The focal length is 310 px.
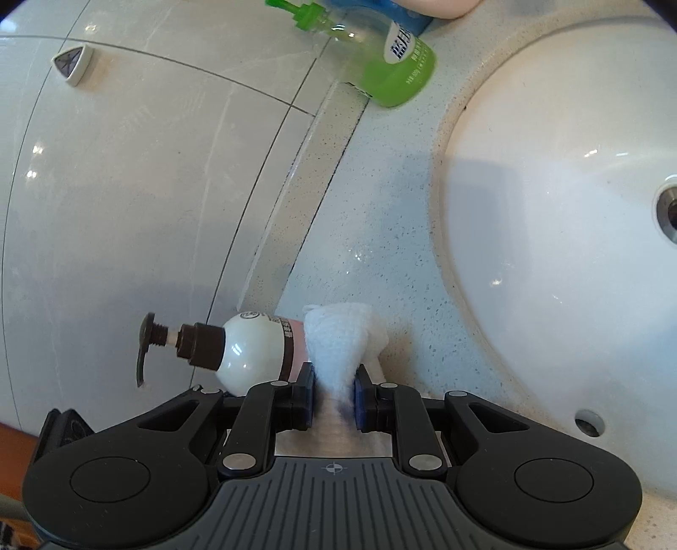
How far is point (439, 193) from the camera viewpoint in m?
0.217

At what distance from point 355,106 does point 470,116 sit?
0.157 m

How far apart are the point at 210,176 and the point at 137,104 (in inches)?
4.86

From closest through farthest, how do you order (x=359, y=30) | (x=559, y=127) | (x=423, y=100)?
(x=559, y=127), (x=359, y=30), (x=423, y=100)

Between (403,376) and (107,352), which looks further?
(107,352)

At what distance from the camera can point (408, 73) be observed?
0.752ft

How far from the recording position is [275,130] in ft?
1.039

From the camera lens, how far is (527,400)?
0.409 feet

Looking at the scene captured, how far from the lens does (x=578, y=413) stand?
0.102 m

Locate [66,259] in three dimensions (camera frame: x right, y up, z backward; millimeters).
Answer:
(-313, 43, -272)

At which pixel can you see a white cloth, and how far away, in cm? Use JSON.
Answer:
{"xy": [339, 339], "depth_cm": 13.2}

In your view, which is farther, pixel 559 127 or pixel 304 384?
pixel 559 127

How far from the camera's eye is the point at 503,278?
184mm

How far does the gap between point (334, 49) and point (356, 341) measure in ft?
0.861

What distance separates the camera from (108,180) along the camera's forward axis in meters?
0.263

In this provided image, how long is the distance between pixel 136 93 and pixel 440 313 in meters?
0.357

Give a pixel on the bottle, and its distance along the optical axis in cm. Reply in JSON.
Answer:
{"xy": [250, 351], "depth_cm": 17.6}

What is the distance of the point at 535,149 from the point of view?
18.8cm

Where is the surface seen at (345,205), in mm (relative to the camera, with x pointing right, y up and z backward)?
(11, 90, -311)
